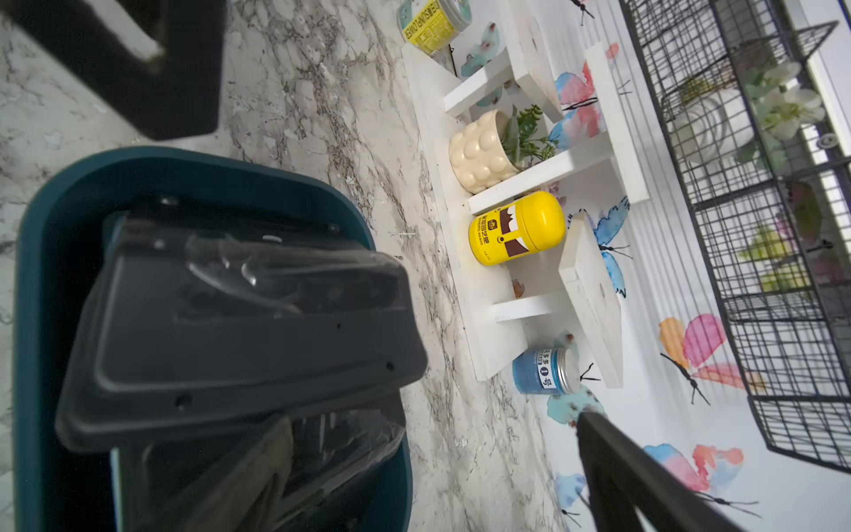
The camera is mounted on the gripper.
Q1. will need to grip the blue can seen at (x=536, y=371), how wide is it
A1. approximately 75 millimetres

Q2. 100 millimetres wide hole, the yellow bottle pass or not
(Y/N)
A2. Y

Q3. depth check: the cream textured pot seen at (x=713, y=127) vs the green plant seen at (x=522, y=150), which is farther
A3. the green plant

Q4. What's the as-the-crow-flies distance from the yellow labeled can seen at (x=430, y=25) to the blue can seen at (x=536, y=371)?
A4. approximately 504 millimetres

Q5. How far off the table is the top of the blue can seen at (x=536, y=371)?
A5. approximately 79 millimetres

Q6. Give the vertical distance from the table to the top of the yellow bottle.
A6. approximately 134 millimetres

